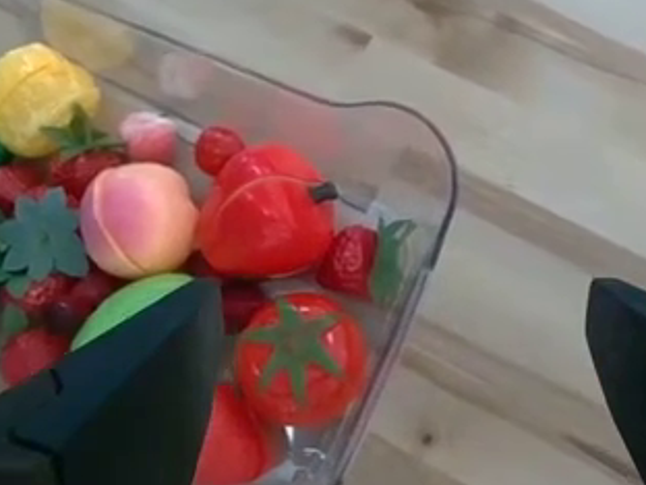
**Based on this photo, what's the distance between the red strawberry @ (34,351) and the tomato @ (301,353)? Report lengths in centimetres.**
11.9 cm

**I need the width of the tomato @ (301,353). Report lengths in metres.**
0.054 m

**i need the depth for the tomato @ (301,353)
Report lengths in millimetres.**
267 mm

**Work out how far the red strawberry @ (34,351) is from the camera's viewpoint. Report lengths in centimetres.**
28.9 cm

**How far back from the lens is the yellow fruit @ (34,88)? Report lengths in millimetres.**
315 mm

